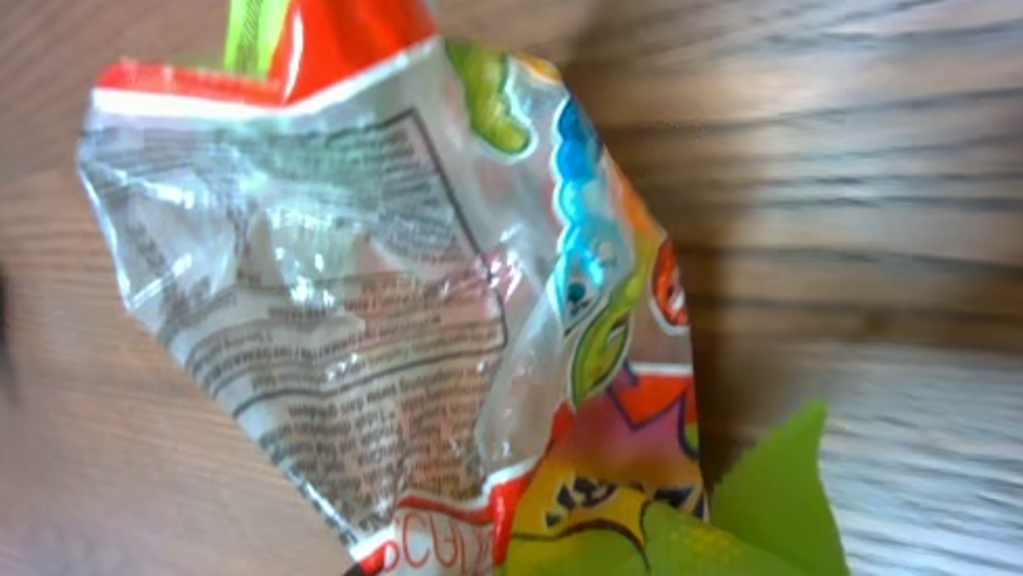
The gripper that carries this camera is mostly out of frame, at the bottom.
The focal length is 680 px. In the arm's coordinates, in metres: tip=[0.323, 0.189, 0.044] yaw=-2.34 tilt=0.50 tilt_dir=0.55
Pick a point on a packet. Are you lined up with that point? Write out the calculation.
Packet: pixel (391, 247)
Where the gripper would land: (694, 413)
Gap right in the image ≈ -0.020 m
Gap up in the image ≈ 0.045 m
Image right, in the arm's axes = (cos(yaw), sin(yaw)) = (cos(-2.34), sin(-2.34)) = (-0.696, -0.718)
Image up, in the arm's axes = (-sin(yaw), cos(yaw)) = (0.718, -0.696)
Move = gap right * image right + gap up * image up = -0.020 * (-0.696, -0.718) + 0.045 * (0.718, -0.696) = (0.046, -0.017) m
Target = tip + move = (0.323, 0.189) + (0.046, -0.017) = (0.369, 0.172) m
Distance to move = sqrt(0.046^2 + (-0.017)^2) = 0.049 m
Lined up (within 0.02 m)? 0.049 >= 0.02, so no
